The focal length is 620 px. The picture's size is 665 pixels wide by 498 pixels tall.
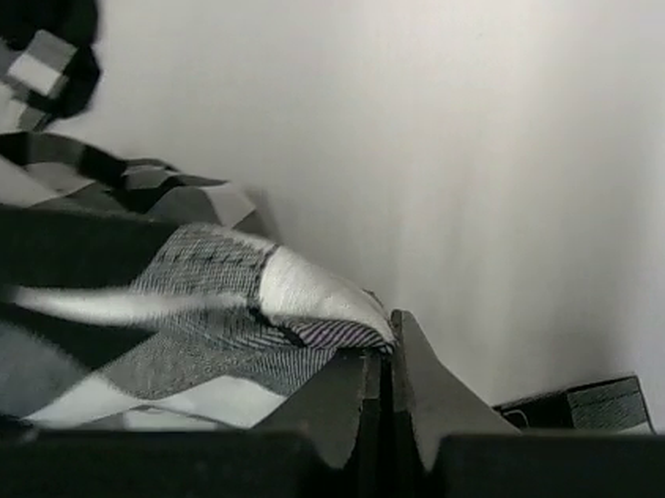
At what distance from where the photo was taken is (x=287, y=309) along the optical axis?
0.123 meters

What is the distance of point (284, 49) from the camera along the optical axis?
0.440 m

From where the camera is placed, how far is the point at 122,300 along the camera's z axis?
5.43 inches

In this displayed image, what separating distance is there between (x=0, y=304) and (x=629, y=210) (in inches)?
12.44

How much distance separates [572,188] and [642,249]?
0.053m

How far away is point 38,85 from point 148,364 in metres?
0.413

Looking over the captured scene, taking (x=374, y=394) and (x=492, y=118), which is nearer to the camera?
(x=374, y=394)

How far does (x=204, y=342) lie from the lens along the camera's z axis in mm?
135

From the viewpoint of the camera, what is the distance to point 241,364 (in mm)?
135

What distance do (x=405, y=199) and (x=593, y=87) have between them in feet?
0.438

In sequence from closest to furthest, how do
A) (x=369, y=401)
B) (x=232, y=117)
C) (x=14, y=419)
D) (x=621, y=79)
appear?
(x=369, y=401) → (x=14, y=419) → (x=621, y=79) → (x=232, y=117)

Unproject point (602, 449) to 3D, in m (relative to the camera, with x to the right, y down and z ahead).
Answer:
(0.015, 0.011, 0.033)

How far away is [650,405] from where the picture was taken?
1.051ft

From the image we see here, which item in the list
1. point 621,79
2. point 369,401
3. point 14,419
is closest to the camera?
point 369,401

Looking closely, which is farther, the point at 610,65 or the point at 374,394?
the point at 610,65

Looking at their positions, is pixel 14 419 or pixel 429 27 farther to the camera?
pixel 429 27

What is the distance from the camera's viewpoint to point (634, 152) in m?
0.346

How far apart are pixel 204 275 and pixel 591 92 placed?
0.310 m

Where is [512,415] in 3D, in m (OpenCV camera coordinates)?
(0.103, 0.095, 0.342)

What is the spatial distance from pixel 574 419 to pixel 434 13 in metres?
0.271

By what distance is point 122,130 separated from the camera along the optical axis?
47.6 cm

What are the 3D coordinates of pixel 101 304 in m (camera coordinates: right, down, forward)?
(-0.050, 0.012, 0.139)

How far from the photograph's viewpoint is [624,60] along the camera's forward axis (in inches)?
14.04
